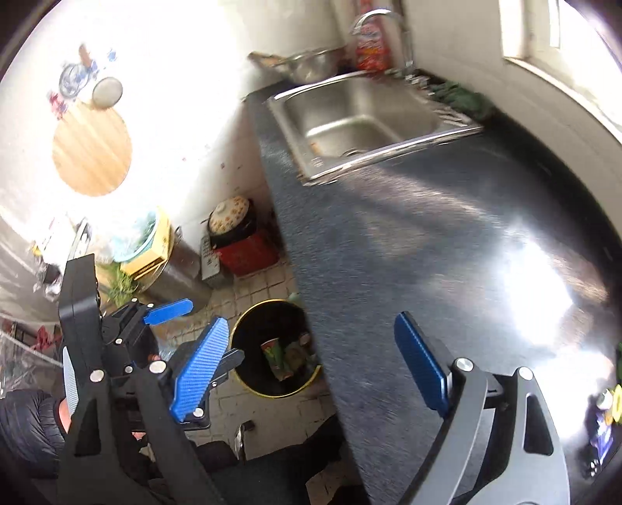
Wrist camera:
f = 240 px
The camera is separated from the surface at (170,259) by 98.2 centimeters.
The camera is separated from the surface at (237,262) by 116.0 centimeters.
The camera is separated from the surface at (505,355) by 17.9 centimeters.
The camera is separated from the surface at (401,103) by 52.5 centimeters.
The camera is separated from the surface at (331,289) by 27.7 centimeters.
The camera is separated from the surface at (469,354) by 19.5 centimeters.
